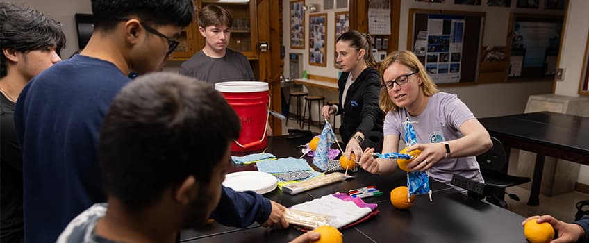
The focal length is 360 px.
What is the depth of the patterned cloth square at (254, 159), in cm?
204.9
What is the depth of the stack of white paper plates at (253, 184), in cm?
159.3
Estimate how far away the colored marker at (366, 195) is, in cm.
150.6
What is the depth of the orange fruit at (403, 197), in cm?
136.1
